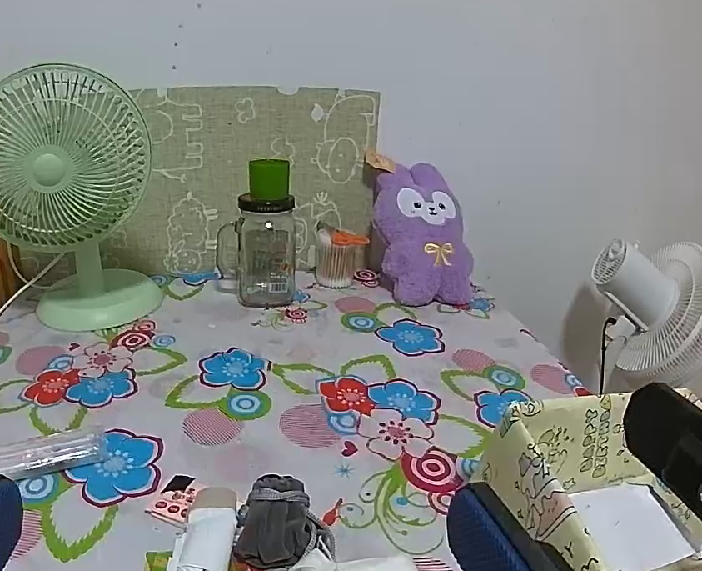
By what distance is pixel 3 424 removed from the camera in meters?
0.380

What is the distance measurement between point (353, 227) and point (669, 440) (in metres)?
0.729

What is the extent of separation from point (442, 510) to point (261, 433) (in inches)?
6.65

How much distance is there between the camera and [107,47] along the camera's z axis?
61.6 cm

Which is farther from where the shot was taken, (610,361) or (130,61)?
(610,361)

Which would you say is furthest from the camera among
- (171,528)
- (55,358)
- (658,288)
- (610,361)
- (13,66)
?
(610,361)

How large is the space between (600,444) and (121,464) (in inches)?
14.90

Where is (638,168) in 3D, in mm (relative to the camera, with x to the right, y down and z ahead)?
(602, -244, 918)

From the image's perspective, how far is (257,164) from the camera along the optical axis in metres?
0.619

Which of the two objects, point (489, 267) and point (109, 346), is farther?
point (489, 267)

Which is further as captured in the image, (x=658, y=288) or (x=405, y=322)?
(x=658, y=288)

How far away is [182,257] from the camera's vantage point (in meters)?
0.760

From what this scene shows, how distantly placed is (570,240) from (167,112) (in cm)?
74.8

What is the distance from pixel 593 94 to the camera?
0.838 meters

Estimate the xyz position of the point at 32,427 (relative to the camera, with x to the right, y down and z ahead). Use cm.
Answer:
(-28.3, 12.6, 38.4)

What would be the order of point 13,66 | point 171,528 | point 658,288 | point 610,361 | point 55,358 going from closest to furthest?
point 171,528
point 55,358
point 13,66
point 658,288
point 610,361

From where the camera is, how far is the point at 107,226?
1.724 feet

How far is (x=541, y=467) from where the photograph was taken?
0.265 meters

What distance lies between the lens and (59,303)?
1.930ft

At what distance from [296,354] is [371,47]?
0.475 meters

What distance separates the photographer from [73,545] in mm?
278

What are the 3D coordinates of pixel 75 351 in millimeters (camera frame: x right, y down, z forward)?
(-311, 72, 519)

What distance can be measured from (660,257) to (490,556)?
979mm
